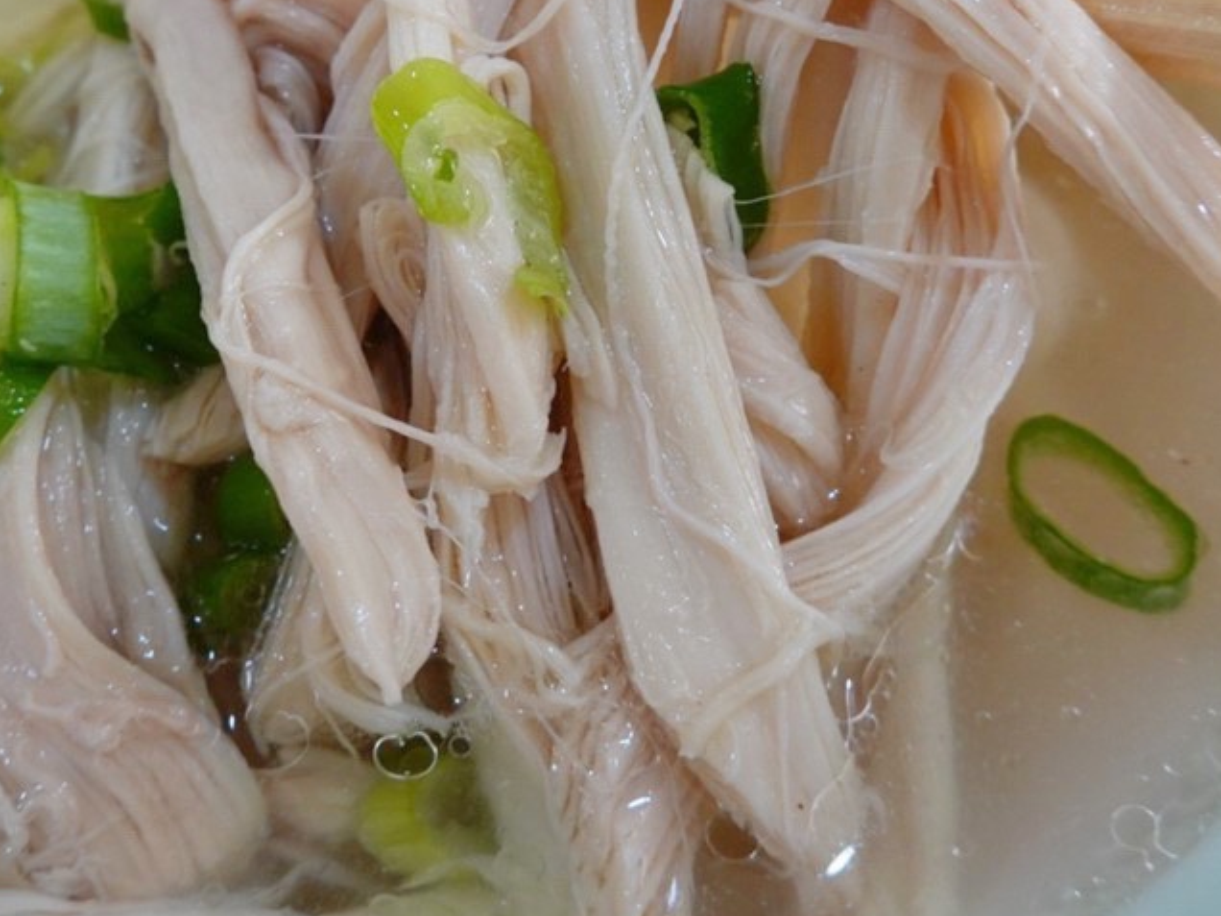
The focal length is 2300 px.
Edge to edge, the scallion slice at x=463, y=131 spans 6 millimeters.
The 3D distance between the shredded chicken at x=674, y=417 and the scallion slice at x=463, y=131 comes to 16 millimeters.
The longest side of the scallion slice at x=463, y=131 is approximately 13 millimeters.
